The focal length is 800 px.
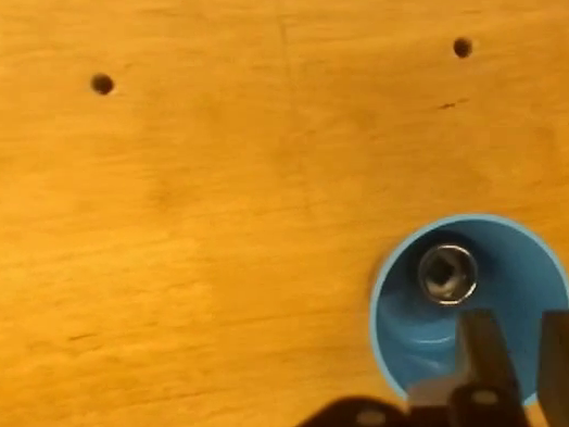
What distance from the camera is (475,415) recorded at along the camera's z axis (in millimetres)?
118

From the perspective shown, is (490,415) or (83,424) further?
(83,424)

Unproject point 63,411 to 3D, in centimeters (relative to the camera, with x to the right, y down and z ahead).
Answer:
(-9.8, 9.0, 36.9)

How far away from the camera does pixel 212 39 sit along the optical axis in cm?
36.2

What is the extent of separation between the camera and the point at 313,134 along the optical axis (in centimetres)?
36.3

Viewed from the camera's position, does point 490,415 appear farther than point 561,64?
No

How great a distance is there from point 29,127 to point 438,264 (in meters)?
0.186

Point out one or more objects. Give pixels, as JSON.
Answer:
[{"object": "light blue cup", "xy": [525, 264]}]

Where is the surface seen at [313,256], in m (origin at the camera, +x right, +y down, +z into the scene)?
(0.013, 0.020, 0.365)

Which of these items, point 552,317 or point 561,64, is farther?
point 561,64

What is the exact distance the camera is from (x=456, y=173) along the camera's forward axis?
0.363 metres

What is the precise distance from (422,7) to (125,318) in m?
0.193

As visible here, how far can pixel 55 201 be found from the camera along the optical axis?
1.199 ft

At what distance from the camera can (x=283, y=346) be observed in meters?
0.366

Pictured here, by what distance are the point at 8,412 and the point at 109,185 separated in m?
0.111

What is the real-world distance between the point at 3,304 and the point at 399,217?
17.9 cm

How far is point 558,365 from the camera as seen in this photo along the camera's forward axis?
0.153 metres

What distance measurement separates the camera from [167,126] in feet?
1.193
